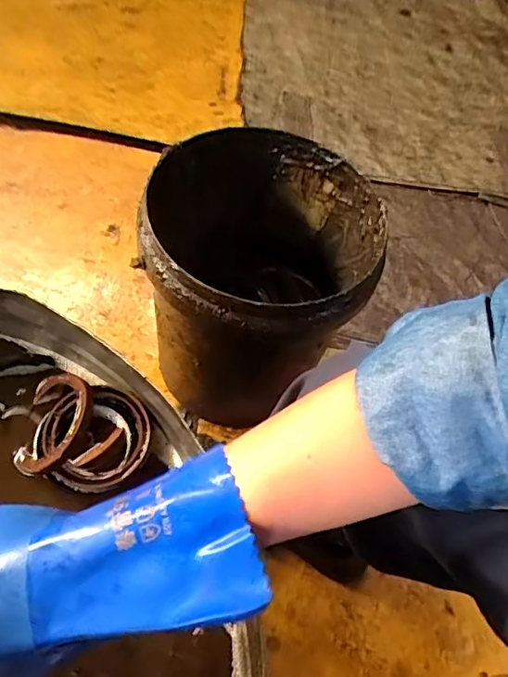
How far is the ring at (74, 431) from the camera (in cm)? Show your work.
Edges: (69, 373), (37, 475)
Real size: about 9.3 cm
Size in pixels = sqrt((69 - 37)^2 + (475 - 373)^2) = 107 px
Focal length: about 520 px
Depth = focal length * real size / size in pixels = 520 * 9.3 / 107 = 45.2 cm
